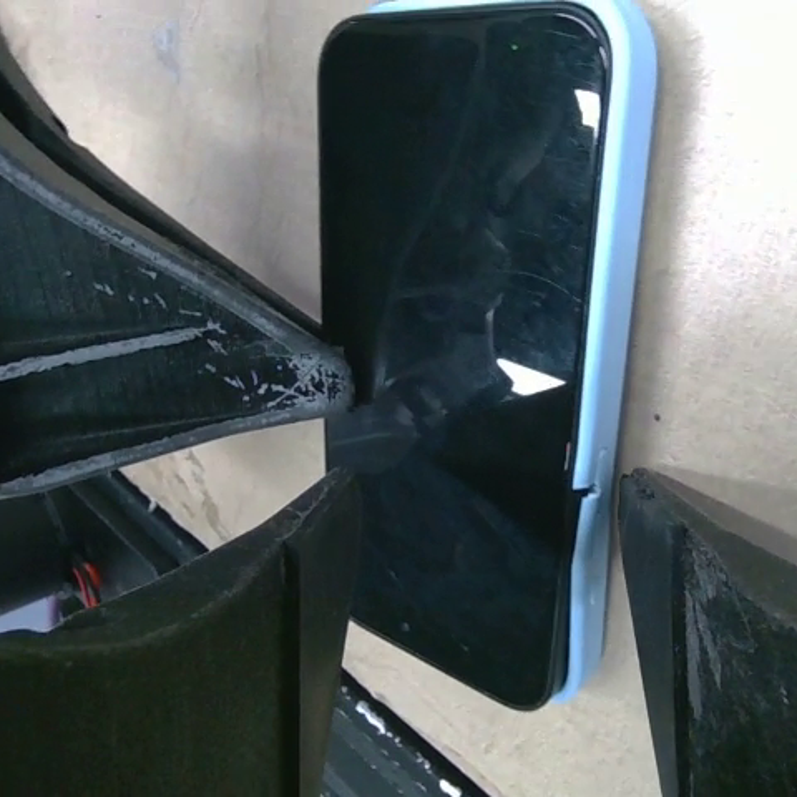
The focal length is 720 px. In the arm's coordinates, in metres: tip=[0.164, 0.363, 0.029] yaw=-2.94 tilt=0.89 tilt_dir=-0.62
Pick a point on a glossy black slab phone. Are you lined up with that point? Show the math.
Glossy black slab phone: pixel (462, 107)
Where the gripper would land, going straight down: (507, 476)
Error right in the image ≈ -0.009 m
Error up in the image ≈ 0.073 m
Image right, in the arm's axes = (cos(yaw), sin(yaw)) = (cos(-2.94), sin(-2.94)) = (-0.980, -0.200)
Image up, in the arm's axes = (-sin(yaw), cos(yaw)) = (0.200, -0.980)
Move = error right × image right + error up × image up = -0.009 × (-0.980, -0.200) + 0.073 × (0.200, -0.980) = (0.023, -0.070) m
New position = tip + move = (0.164, 0.363) + (0.023, -0.070) = (0.187, 0.293) m
Distance to move = √(0.023² + (-0.070)²) = 0.074 m
Lined up (within 0.02 m)? 0.074 ≥ 0.02, so no
